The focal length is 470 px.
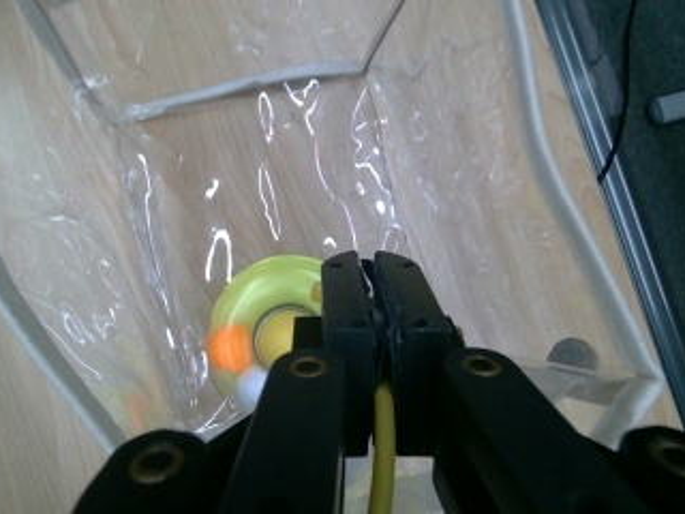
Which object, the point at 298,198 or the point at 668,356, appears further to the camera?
the point at 668,356

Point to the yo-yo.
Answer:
(266,326)

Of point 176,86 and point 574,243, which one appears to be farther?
point 176,86

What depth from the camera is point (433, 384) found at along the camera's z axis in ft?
0.265

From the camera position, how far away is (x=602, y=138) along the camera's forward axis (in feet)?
3.993

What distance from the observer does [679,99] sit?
49.06 inches

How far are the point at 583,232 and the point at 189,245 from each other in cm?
26.0

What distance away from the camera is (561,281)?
403 millimetres

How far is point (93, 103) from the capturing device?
329 millimetres

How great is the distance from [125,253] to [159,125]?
9.7 cm

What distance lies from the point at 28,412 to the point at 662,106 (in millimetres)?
1482

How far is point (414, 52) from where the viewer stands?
389 mm

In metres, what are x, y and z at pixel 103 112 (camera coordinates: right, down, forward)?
(-0.173, -0.105, 0.330)

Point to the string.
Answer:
(384, 450)

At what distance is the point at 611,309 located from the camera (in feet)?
0.540

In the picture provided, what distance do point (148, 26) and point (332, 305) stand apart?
34.3 centimetres

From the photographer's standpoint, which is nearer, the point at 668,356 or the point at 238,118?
the point at 238,118

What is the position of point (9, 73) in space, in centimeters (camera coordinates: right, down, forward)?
(-23.5, -12.9, 31.9)

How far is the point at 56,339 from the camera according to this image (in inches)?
12.22
